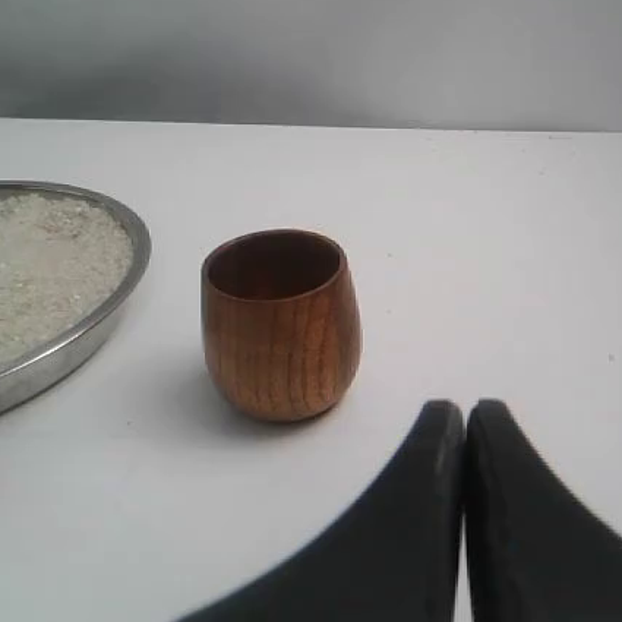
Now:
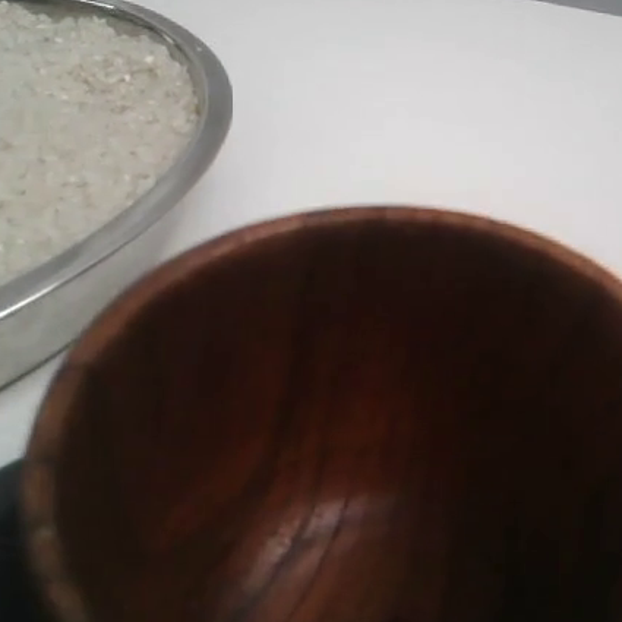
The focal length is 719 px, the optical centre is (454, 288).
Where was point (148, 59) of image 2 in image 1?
[78, 209]
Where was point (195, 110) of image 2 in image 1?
[121, 227]
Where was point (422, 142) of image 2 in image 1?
[226, 220]
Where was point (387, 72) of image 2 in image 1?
[189, 187]
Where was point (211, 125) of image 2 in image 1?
[136, 232]
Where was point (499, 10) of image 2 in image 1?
[240, 135]
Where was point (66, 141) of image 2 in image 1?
[66, 255]
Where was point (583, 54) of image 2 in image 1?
[297, 154]
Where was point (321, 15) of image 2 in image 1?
[131, 160]
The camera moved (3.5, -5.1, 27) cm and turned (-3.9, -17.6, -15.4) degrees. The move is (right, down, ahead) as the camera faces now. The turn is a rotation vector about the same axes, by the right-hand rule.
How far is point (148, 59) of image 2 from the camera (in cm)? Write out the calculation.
Match in image 1: (78, 209)
Lens distortion: small
Without the rotation = (78, 209) rotated by (3.9, 17.6, 15.4) degrees = (358, 108)
Disparity in x = 358 - 148 = 210 px
Pixels from centre = 358 - 454 = -96 px
Depth = (focal length · move right - pixels from centre · move ahead) / disparity = (719 · 3.5 - (-96) · 27) / 210 = (2516.5 - (-2592)) / 210 = 5108.5 / 210 = 24.3 cm
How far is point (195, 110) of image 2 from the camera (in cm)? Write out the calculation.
Match in image 1: (121, 227)
Lens distortion: small
Without the rotation = (121, 227) rotated by (3.9, 17.6, 15.4) degrees = (390, 132)
Disparity in x = 390 - 195 = 195 px
Pixels from centre = 390 - 454 = -64 px
Depth = (focal length · move right - pixels from centre · move ahead) / disparity = (719 · 3.5 - (-64) · 27) / 195 = (2516.5 - (-1728)) / 195 = 4244.5 / 195 = 21.8 cm
